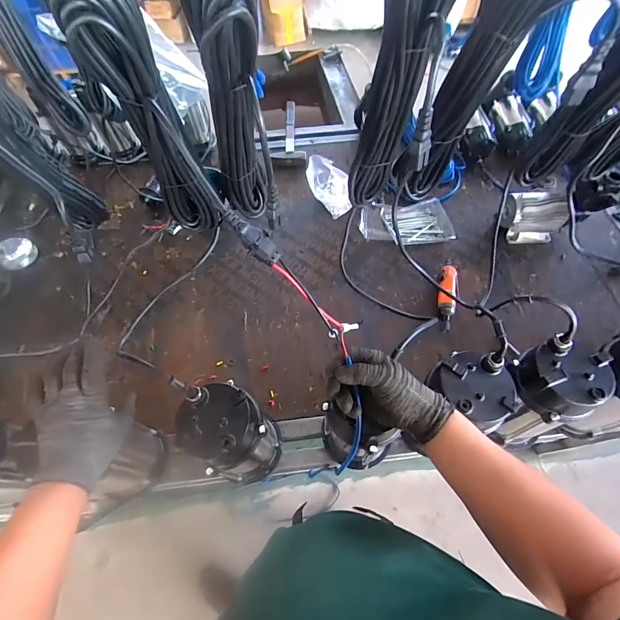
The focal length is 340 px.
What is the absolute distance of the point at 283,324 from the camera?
0.862m

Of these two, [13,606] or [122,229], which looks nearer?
[13,606]

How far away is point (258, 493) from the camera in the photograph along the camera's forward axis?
136.2 cm

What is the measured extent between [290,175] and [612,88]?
0.847 m

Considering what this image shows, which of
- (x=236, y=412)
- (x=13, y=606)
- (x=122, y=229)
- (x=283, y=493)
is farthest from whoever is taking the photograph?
(x=283, y=493)

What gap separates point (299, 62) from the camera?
169.0 centimetres

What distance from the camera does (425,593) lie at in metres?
0.289

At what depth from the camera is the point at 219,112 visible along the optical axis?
1.355ft

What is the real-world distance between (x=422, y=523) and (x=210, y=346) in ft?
3.626

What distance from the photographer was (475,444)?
409 millimetres

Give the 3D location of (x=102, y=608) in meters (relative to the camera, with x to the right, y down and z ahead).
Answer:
(-0.812, 1.167, 1.348)

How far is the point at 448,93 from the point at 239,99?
0.261 m

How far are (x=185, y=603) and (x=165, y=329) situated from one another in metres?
1.276

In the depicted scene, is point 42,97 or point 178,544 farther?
point 178,544

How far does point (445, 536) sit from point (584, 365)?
107.2 cm

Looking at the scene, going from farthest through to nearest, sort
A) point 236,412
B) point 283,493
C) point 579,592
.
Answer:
1. point 283,493
2. point 236,412
3. point 579,592

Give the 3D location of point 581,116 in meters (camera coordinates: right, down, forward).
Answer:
(0.384, -0.273, 0.486)

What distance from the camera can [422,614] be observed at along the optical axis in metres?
0.267

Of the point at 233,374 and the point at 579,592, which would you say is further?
the point at 233,374

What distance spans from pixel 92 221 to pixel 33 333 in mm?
505

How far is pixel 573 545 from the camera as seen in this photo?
13.44 inches

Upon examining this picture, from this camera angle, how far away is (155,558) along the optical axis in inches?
56.41

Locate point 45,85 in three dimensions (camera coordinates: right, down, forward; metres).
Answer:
(-0.517, -0.439, 0.672)
